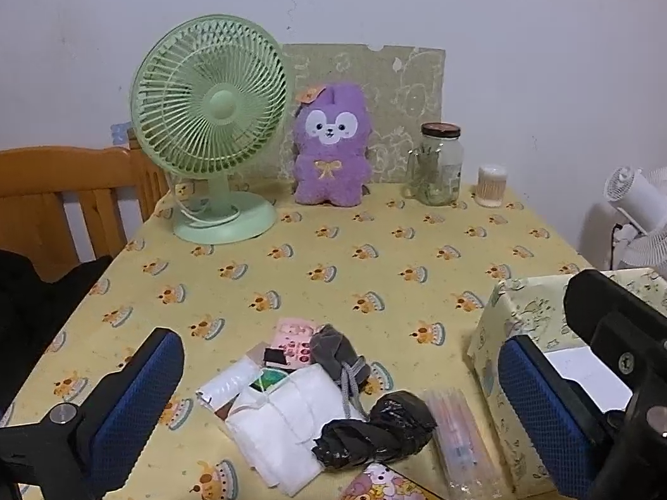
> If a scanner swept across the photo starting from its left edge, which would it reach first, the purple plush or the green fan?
The green fan.
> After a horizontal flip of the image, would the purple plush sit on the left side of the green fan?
Yes.
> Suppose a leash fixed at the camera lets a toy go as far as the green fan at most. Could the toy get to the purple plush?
No.
